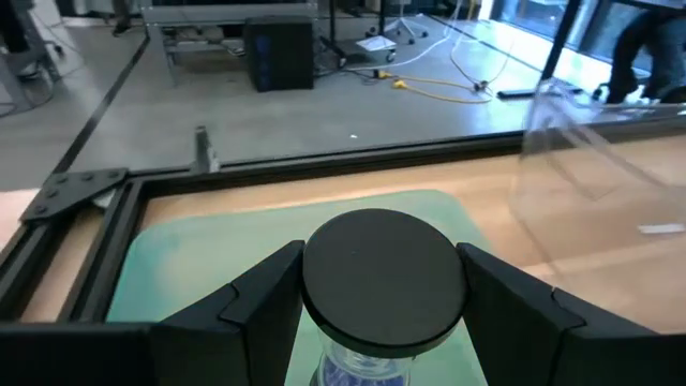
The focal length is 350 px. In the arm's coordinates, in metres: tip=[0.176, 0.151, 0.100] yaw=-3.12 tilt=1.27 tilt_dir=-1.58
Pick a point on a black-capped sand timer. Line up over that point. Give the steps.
Black-capped sand timer: pixel (383, 281)
Spot straight below the gripper: (378, 256)
Gap right in the image ≈ -0.001 m
Gap up in the image ≈ -0.016 m
Image right, in the arm's axes = (cos(yaw), sin(yaw)) = (cos(-3.12), sin(-3.12)) = (-1.000, -0.022)
Image up, in the arm's axes = (-sin(yaw), cos(yaw)) = (0.022, -1.000)
Move = gap right · image right + gap up · image up = -0.001 · (-1.000, -0.022) + (-0.016) · (0.022, -1.000) = (0.001, 0.016) m
Goal = tip + move = (0.176, 0.151) + (0.001, 0.016) = (0.177, 0.167) m
Distance to move = √(0.001² + 0.016²) = 0.016 m
Already lined up (within 0.02 m)? 0.016 < 0.02, so yes
